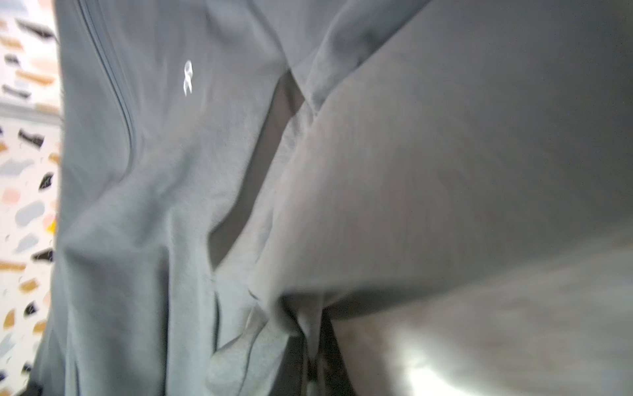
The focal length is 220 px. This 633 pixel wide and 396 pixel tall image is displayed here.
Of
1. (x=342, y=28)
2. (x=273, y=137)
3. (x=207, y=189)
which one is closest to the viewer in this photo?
(x=342, y=28)

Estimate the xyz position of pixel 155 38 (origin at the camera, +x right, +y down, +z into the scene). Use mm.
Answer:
(-104, -99, 147)

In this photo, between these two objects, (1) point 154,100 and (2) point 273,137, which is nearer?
(2) point 273,137

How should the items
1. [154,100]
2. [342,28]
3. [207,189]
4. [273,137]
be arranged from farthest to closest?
[154,100] → [207,189] → [273,137] → [342,28]

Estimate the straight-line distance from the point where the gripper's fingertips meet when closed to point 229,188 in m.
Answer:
0.078

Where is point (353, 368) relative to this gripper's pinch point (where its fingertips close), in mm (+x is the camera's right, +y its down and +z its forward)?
(21, 24, 9)

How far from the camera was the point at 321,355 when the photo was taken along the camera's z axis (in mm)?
69

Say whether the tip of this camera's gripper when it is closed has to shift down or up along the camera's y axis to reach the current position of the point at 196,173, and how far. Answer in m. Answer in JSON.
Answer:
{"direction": "up", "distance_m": 0.064}

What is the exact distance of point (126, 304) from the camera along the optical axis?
16.4 centimetres

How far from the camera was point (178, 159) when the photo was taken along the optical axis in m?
0.142

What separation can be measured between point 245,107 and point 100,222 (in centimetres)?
14.6

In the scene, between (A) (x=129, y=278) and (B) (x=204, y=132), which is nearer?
(B) (x=204, y=132)

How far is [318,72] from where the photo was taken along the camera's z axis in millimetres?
100

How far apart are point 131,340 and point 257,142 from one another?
0.168 metres

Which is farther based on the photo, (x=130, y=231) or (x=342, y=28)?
(x=130, y=231)

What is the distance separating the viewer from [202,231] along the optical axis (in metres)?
0.137

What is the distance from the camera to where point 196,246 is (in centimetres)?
14.0

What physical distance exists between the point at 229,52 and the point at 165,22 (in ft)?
0.182

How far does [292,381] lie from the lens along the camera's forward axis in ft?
0.197

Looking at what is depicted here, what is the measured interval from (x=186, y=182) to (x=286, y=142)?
76mm

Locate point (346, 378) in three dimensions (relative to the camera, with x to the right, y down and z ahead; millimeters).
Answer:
(10, 47, 61)

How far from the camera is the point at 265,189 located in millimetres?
119

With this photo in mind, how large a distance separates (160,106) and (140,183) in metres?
0.052

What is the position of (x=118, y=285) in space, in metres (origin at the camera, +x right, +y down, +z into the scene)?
(-0.144, 0.062, 0.165)

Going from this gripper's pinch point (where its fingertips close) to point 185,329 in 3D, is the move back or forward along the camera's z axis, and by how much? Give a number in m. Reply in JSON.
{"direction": "forward", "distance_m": 0.053}

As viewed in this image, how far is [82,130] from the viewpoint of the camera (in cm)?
19.1

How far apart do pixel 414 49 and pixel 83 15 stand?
218 mm
